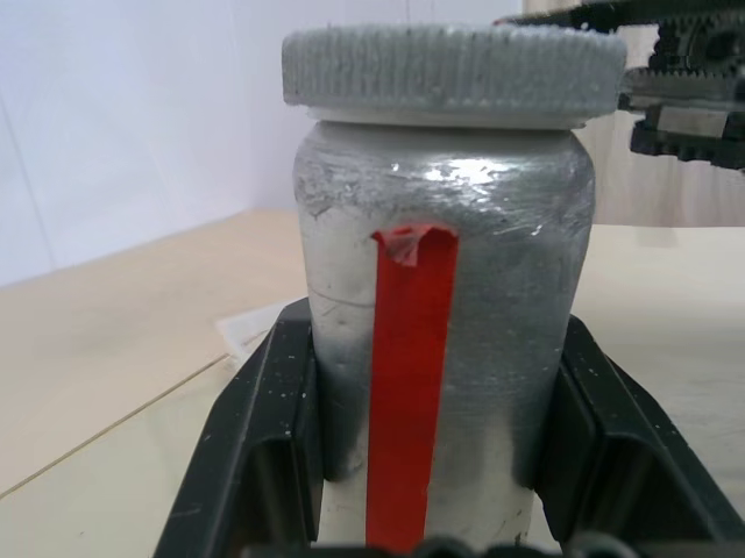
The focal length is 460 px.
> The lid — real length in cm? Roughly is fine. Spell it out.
four centimetres
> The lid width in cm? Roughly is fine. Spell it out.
one centimetre
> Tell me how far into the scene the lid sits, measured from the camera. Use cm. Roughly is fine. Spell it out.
five centimetres
